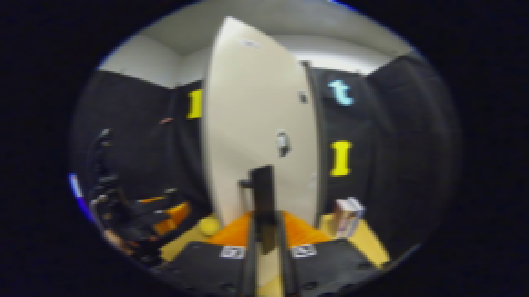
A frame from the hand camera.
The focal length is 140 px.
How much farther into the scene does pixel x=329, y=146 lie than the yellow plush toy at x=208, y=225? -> 39.3 centimetres
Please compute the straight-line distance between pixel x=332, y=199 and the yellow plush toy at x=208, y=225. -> 103.6 centimetres
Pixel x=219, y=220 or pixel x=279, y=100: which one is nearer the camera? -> Pixel x=219, y=220
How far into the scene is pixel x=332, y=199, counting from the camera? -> 102.3 centimetres
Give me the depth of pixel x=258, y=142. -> 18.1 centimetres
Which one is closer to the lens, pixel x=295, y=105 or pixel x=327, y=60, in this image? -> Pixel x=295, y=105
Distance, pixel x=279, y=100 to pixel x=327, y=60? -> 137.7 centimetres
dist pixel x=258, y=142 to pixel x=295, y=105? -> 17.4 centimetres
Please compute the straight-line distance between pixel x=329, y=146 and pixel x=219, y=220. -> 106.7 centimetres
